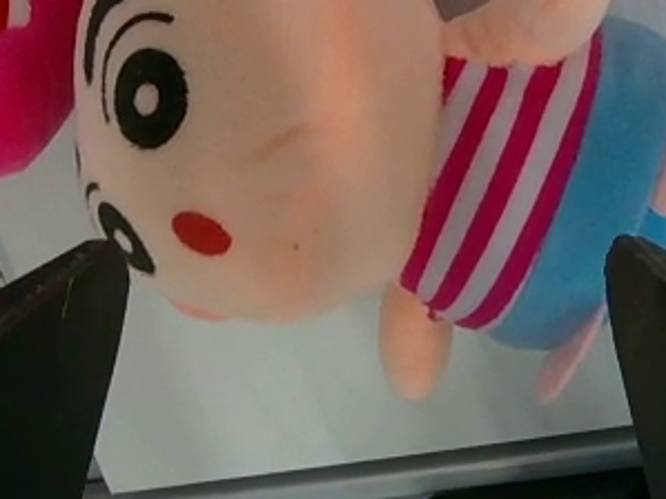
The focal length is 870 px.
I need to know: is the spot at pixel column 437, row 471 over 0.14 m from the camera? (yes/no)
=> Yes.
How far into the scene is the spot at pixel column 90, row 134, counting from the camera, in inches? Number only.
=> 8.3
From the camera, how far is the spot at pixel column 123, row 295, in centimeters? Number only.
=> 15.2
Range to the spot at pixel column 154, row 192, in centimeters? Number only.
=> 19.9
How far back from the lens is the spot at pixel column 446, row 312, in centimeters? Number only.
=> 23.4
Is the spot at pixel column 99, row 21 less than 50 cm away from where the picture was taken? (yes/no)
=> Yes.
